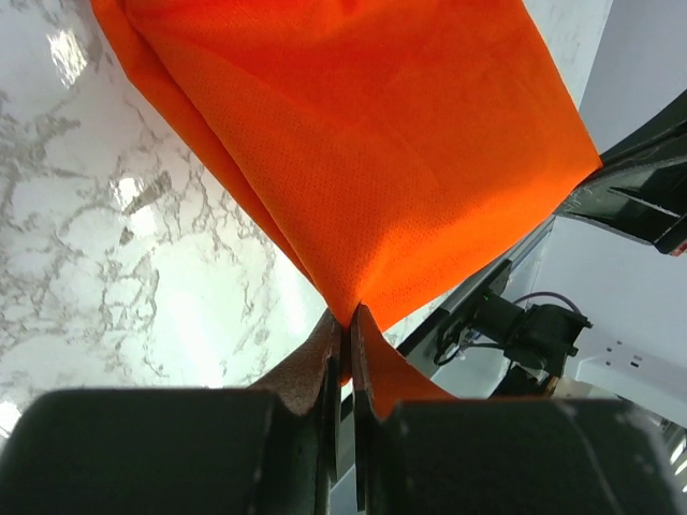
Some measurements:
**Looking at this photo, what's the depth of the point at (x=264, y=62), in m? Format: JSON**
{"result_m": 0.157}

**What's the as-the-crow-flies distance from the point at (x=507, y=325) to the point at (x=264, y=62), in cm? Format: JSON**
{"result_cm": 52.3}

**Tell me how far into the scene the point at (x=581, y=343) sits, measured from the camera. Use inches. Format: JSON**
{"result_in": 21.0}

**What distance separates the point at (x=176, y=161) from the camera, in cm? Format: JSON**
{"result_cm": 18.9}

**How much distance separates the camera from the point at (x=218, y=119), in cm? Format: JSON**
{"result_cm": 14.2}

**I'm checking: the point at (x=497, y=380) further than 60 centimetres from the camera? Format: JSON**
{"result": true}

